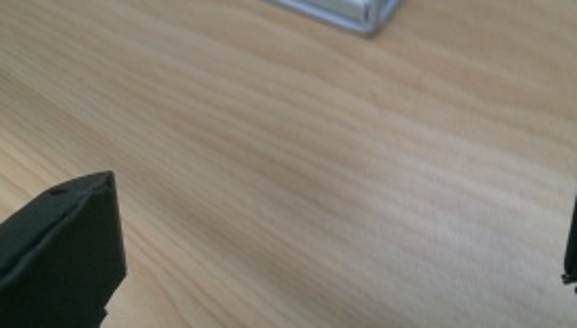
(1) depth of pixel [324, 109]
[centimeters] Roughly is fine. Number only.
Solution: 17
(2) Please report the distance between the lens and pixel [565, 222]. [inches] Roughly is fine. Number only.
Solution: 6
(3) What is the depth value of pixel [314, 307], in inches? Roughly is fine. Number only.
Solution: 5
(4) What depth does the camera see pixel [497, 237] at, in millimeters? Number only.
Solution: 142
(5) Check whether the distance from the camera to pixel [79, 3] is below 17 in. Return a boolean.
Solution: True
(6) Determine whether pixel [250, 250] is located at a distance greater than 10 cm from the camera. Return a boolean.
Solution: True
